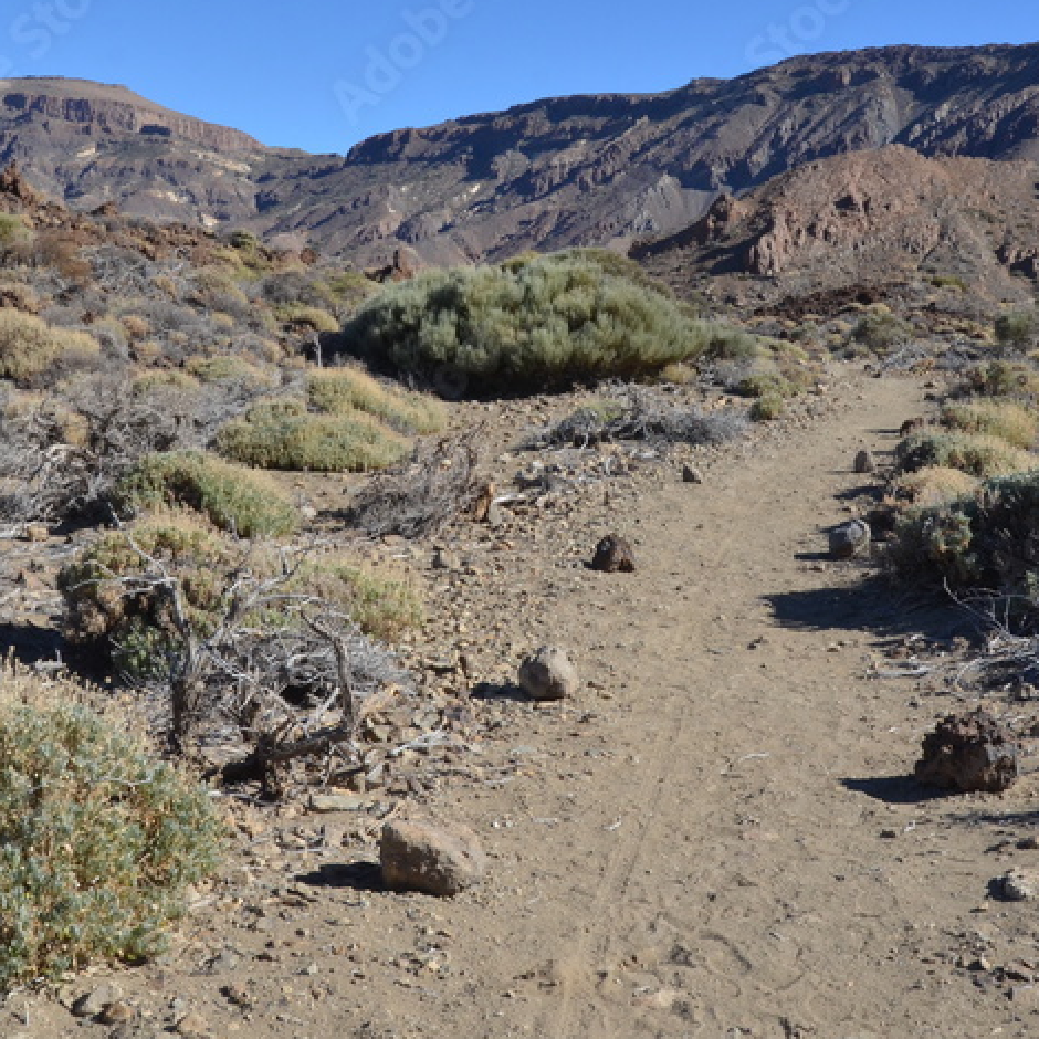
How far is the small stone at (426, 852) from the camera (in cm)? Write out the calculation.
Edge pixels: (379, 857), (486, 857)
True size ≈ 34.9 cm
Size in the image = 486 - 379 = 107 px
Focal length ≈ 1250 px
Distance from the camera = focal length · true size / size in the image = 1250 · 34.9 / 107 = 407.7 cm
